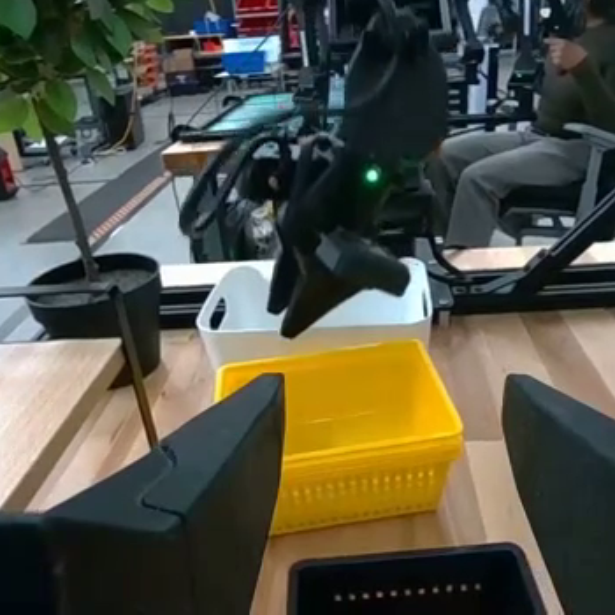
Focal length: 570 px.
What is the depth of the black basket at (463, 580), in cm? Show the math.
Actual span ~ 11.2 cm
Opposite edges: (290, 579), (533, 579)
Apparent span = 533 - 290 = 243 px
Depth = focal length * actual span / apparent span = 570 * 11.2 / 243 = 26.3 cm
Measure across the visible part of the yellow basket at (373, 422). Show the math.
Actual span ~ 12.1 cm
Opposite edges: (329, 352), (355, 521)
Apparent span = sqrt((355 - 329)**2 + (521 - 352)**2) = 171 px
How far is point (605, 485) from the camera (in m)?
0.07
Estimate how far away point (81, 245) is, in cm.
51.2
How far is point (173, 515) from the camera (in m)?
0.06
